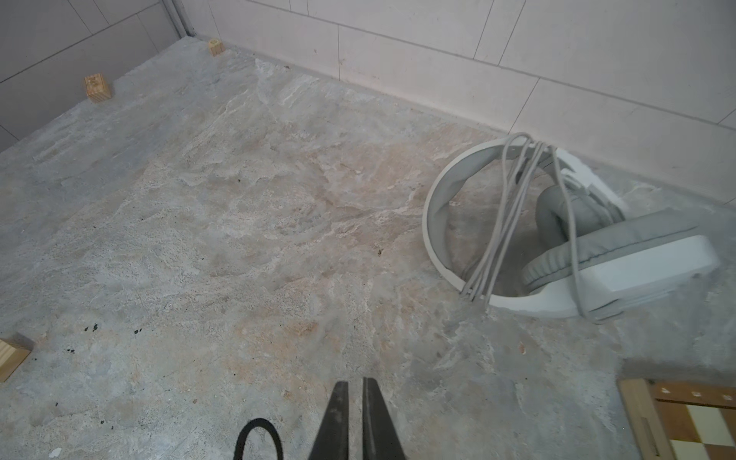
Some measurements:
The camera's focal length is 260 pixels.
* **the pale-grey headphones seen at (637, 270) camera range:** 17.5 centimetres
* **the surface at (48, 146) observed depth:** 41.1 centimetres
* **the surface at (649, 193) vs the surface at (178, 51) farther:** the surface at (178, 51)
